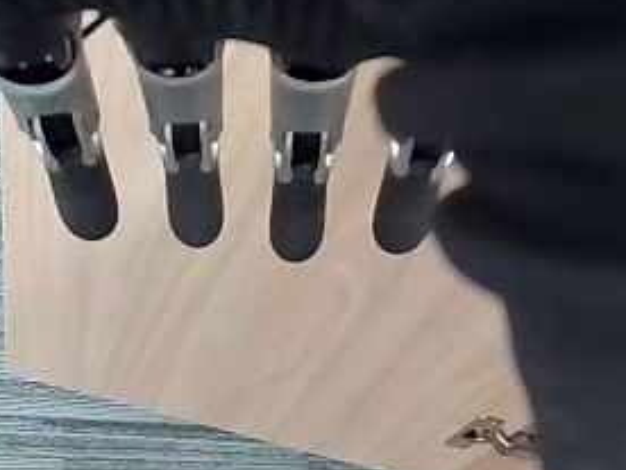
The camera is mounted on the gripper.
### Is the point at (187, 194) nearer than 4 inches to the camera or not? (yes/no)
no

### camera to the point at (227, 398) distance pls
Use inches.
Depth: 21.4 inches.

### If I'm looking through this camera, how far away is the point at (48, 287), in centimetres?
Close to 42.2 centimetres.

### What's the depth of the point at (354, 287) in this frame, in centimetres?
Roughly 40.6 centimetres.

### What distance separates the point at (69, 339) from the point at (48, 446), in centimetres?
~11.9 centimetres

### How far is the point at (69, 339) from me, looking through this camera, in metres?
Roughly 0.472 metres from the viewpoint.

